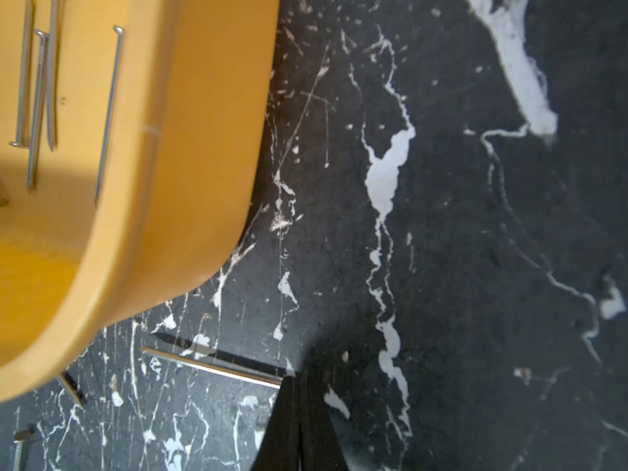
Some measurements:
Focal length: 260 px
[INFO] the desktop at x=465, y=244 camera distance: 89mm.
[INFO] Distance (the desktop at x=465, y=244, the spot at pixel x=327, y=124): 62mm.
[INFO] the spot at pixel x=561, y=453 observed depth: 83mm.
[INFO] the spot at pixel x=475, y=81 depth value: 88mm.
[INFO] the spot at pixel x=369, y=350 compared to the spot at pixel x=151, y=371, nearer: The spot at pixel x=369, y=350.
